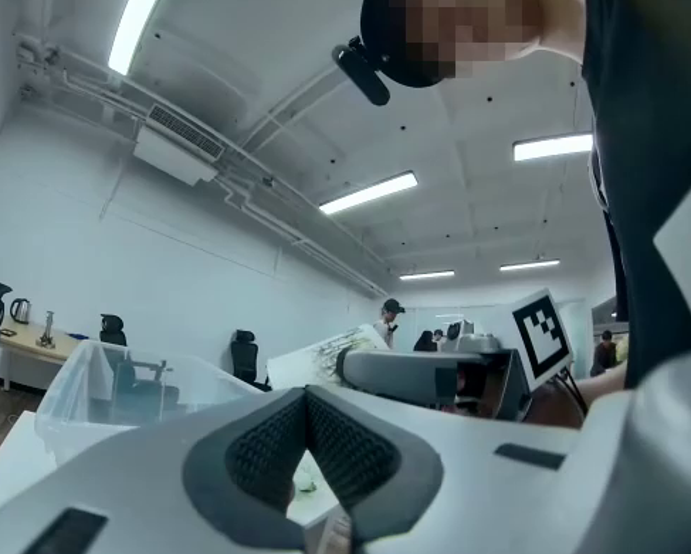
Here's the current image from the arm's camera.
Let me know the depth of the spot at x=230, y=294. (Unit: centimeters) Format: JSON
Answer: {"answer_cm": 270.4}
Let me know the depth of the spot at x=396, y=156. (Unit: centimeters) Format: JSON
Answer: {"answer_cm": 272.1}
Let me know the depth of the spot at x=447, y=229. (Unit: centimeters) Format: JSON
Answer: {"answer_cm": 440.4}
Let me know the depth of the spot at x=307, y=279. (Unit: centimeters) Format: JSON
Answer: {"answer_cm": 404.5}
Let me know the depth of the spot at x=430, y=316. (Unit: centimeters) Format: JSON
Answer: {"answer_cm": 538.2}
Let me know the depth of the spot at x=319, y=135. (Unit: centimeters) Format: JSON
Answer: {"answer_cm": 239.0}
